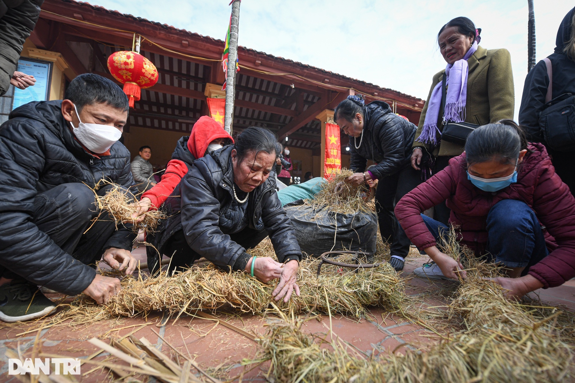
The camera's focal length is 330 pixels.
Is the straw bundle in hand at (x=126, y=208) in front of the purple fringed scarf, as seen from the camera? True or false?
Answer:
true
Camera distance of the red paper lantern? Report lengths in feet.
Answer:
~9.5 ft
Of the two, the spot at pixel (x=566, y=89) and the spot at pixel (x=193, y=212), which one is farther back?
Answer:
the spot at pixel (x=566, y=89)
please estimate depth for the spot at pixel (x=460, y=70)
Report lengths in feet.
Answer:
~5.4 ft
